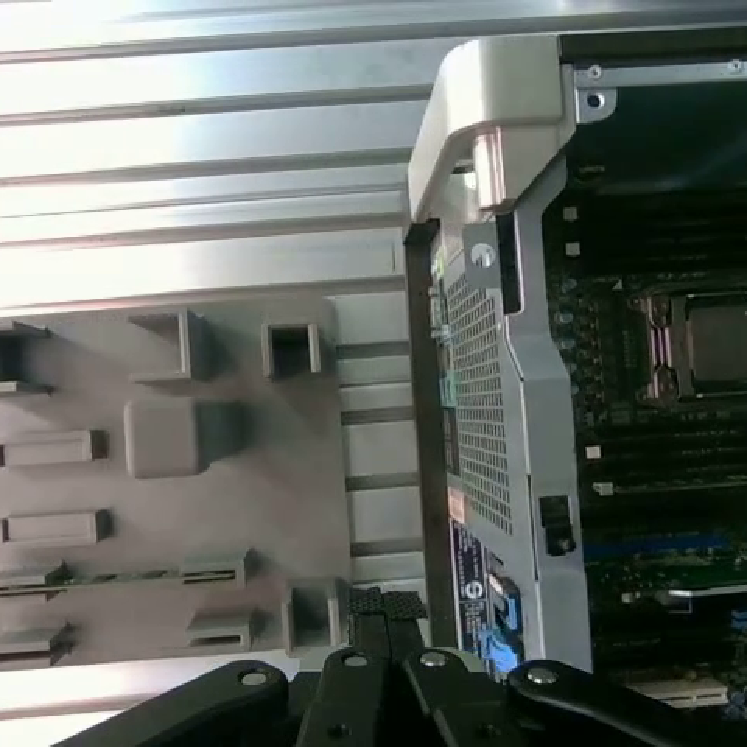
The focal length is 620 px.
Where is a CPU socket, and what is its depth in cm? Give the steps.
Position in the image: (718, 341)
Edges: (711, 285), (721, 398)
Size in the image = sqrt((721 - 711)^2 + (398 - 285)^2) = 113 px
Real size: about 6.6 cm
Depth = focal length * real size / size in the image = 620 * 6.6 / 113 = 36.2 cm
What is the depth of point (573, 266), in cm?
35.8
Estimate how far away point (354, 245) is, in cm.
37.8
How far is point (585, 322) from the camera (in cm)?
36.0
